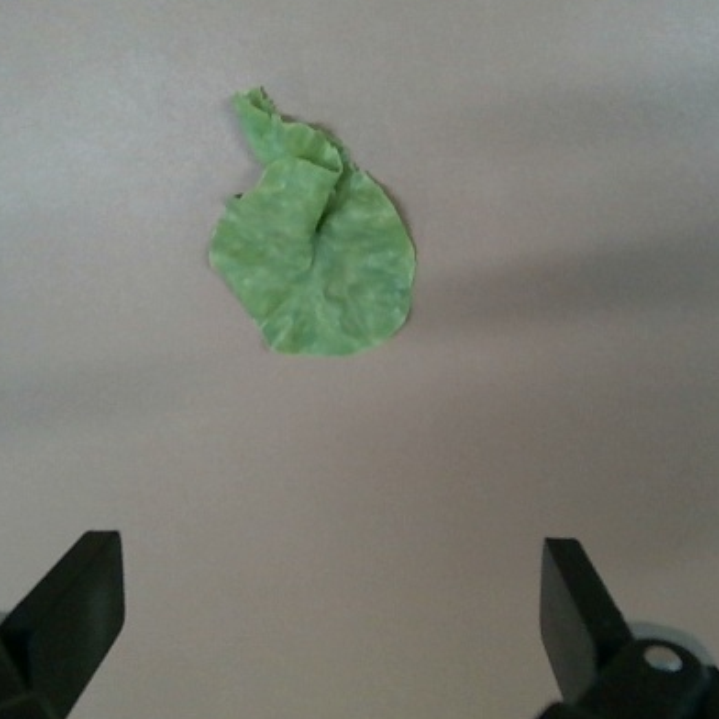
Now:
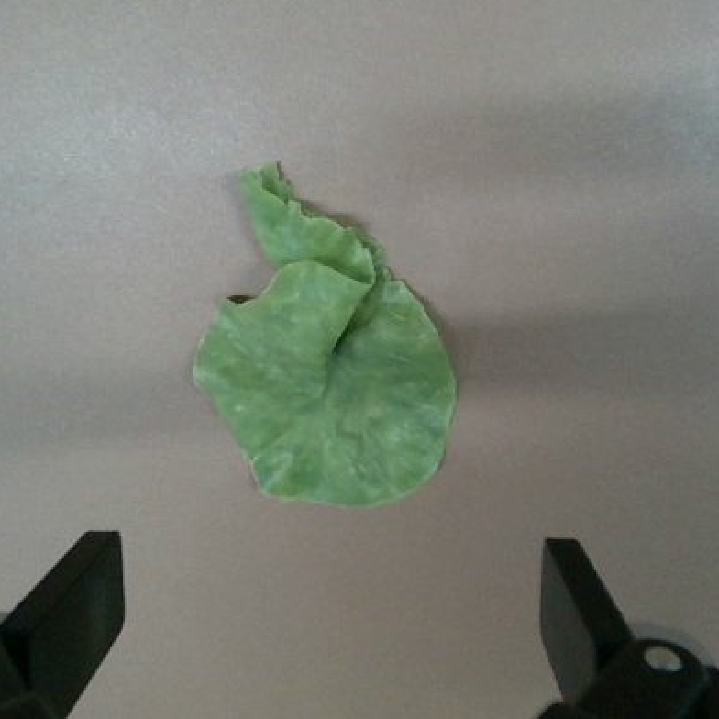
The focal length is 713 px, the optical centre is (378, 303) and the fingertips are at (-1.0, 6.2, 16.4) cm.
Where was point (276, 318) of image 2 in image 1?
[268, 204]
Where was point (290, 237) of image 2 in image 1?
[275, 142]
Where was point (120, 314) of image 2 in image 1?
[149, 216]
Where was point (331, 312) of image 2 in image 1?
[310, 197]
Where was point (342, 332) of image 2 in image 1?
[321, 214]
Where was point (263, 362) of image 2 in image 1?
[262, 244]
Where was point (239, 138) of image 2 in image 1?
[230, 70]
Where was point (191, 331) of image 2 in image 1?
[205, 225]
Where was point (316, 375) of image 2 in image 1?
[304, 249]
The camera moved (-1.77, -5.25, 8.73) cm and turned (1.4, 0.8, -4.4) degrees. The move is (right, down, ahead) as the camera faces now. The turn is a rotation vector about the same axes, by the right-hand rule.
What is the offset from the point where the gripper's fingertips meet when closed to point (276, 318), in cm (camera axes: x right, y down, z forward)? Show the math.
In image 1: (268, 204)
Lens distortion: small
Corrected for the turn = (268, 204) rotated by (-1.4, -0.8, 4.4) degrees = (265, 213)
Parallax in y = 213 - 318 = -105 px
Pixels from centre = 213 - 303 = -90 px
Depth = (focal length * move down - pixels from centre * move ahead) / parallax = (713 * (-5.25) - (-90) * 8.73) / (-105) = (-3743.25 - (-785.7)) / (-105) = -2957.55 / (-105) = 28.2 cm
Right of the camera = (x - centre x) * depth / focal length = (276 - 378) * 28.2 / 713 = -4.0 cm
Down from the camera = (y - centre y) * depth / focal length = (318 - 303) * 28.2 / 713 = 0.6 cm
From the fingertips = (right, down, depth) - fingertips = (-4.0, 0.6, 28.2) - (-1.0, 6.2, 16.4) = (-3.0, -5.6, 11.8) cm
Would closing now pinch that exact spot? no
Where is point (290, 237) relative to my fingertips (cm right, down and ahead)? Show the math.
In image 1: (275, 142)
Lens distortion: small
Corrected for the turn = (275, 142) rotated by (-1.4, -0.8, 4.4) degrees = (277, 152)
Parallax in y = 152 - 237 = -85 px
Pixels from centre = 152 - 303 = -151 px
Depth = (focal length * move down - pixels from centre * move ahead) / parallax = (713 * (-5.25) - (-151) * 8.73) / (-85) = (-3743.25 - (-1318.23)) / (-85) = -2425.02 / (-85) = 28.5 cm
Right of the camera = (x - centre x) * depth / focal length = (290 - 378) * 28.5 / 713 = -3.5 cm
Down from the camera = (y - centre y) * depth / focal length = (237 - 303) * 28.5 / 713 = -2.6 cm
From the fingertips = (right, down, depth) - fingertips = (-3.5, -2.6, 28.5) - (-1.0, 6.2, 16.4) = (-2.5, -8.8, 12.1) cm
Would closing now pinch that exact spot? no
